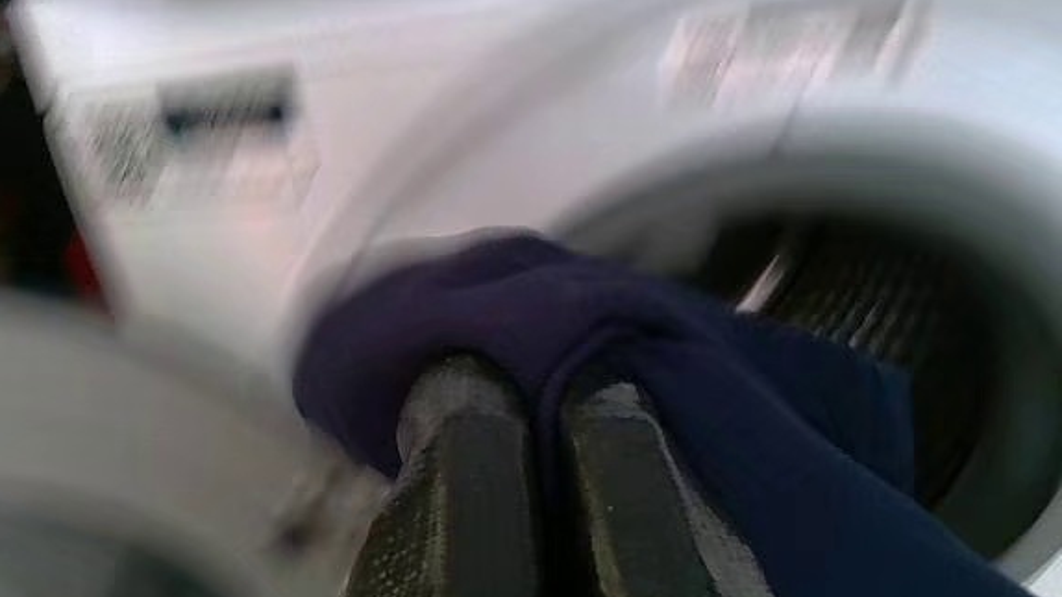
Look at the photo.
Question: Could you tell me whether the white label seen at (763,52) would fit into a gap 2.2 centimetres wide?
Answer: No

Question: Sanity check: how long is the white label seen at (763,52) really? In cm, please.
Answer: 9.1

